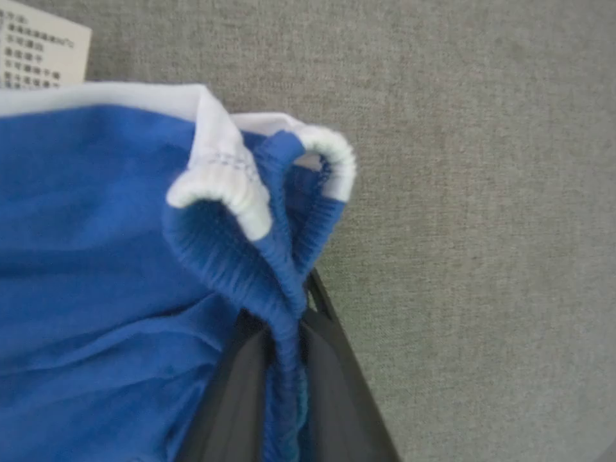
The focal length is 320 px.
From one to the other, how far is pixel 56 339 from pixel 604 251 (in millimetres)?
232

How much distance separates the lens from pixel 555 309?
0.15 m

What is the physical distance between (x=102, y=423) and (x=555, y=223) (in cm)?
19.5

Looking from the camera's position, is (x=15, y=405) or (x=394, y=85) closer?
(x=15, y=405)

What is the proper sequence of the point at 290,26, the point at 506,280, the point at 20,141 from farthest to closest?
the point at 506,280, the point at 290,26, the point at 20,141

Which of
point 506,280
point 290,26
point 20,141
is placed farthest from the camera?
point 506,280

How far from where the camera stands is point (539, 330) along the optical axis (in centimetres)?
15.0

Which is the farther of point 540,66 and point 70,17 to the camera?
point 540,66

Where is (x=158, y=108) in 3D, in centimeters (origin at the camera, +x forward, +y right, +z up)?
(8.7, -4.2, 3.5)

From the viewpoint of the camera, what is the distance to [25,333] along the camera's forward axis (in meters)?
0.08

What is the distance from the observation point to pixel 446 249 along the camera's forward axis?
13.2 cm

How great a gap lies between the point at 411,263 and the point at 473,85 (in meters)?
0.08

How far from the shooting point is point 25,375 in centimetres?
8.3

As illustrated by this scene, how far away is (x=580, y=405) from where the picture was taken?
6.43 inches

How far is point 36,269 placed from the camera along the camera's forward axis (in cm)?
8.3

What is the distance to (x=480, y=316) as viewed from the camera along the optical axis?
5.50 inches

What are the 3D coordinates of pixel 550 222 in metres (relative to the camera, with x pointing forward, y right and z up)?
(0.148, 0.110, 0.004)

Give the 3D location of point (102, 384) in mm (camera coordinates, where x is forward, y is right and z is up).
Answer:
(88, -60, -45)

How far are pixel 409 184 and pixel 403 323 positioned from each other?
2.18 inches

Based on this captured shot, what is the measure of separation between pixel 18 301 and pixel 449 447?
0.568 ft

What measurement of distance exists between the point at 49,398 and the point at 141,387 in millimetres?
25

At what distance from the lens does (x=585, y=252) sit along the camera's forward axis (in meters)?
0.16

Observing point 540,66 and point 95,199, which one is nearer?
point 95,199
